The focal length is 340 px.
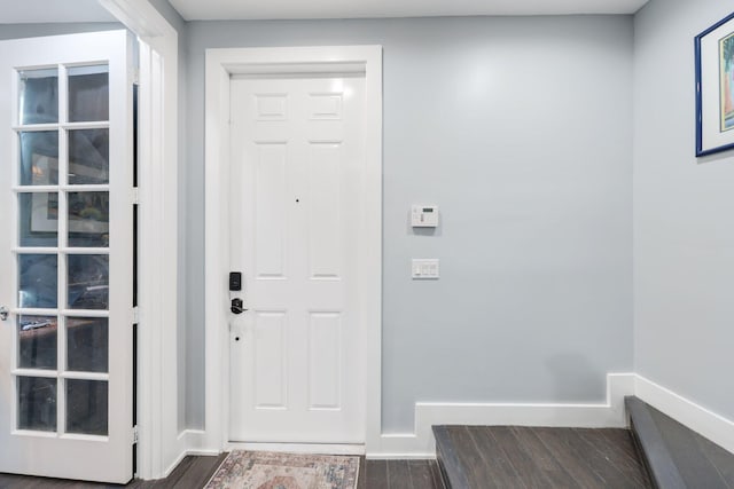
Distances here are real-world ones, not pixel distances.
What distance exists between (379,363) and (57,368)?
1704 millimetres

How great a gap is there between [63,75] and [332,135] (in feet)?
4.67

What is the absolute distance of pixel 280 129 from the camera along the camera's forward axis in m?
2.10

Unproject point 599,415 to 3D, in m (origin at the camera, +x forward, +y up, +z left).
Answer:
(1.98, -0.99, -1.35)

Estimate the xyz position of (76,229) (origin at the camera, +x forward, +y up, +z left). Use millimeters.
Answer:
(1794, 78, 1530)

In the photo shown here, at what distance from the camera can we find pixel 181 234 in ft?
6.56

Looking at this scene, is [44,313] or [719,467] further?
[44,313]

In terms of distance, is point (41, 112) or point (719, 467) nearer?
point (719, 467)

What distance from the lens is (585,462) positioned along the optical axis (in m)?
1.67

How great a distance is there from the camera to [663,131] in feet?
6.00

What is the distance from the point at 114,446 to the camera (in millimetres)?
1763

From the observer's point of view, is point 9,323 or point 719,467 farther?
point 9,323

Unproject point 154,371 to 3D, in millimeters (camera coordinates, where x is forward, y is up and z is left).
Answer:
(1814, -677, 1132)

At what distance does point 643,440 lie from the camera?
1626mm

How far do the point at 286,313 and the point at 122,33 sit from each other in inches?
67.8

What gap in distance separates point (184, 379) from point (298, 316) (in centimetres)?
76

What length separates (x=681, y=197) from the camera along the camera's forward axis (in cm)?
173

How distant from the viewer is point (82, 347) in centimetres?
180

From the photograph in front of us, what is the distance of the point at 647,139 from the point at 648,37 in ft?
1.85

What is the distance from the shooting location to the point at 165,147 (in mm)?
1855

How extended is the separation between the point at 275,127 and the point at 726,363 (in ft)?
8.46
